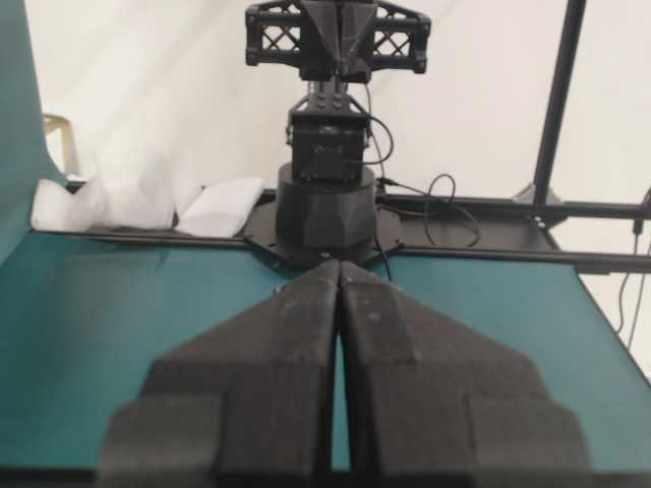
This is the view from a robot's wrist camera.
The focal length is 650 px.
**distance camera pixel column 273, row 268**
713 mm

